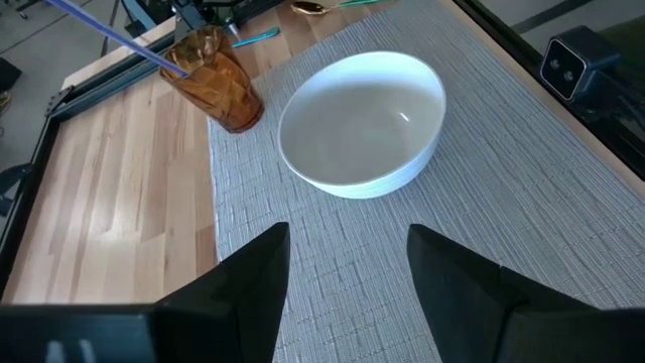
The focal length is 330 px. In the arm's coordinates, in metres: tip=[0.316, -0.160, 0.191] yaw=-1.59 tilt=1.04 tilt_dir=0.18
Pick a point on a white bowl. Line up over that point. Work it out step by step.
White bowl: at (364, 120)
Where the gripper would land: (417, 349)
Gap right in the image ≈ -0.017 m
Gap up in the image ≈ 0.236 m
Image right, in the arm's axes = (cos(yaw), sin(yaw)) = (cos(-1.59), sin(-1.59)) = (-0.019, -1.000)
Image up, in the arm's axes = (-sin(yaw), cos(yaw)) = (1.000, -0.019)
Move = gap right × image right + gap up × image up = -0.017 × (-0.019, -1.000) + 0.236 × (1.000, -0.019) = (0.236, 0.013) m
New position = tip + move = (0.316, -0.160) + (0.236, 0.013) = (0.552, -0.147) m
Distance to move = √(0.236² + 0.013²) = 0.236 m
Already lined up (within 0.02 m)? 0.236 ≥ 0.02, so no
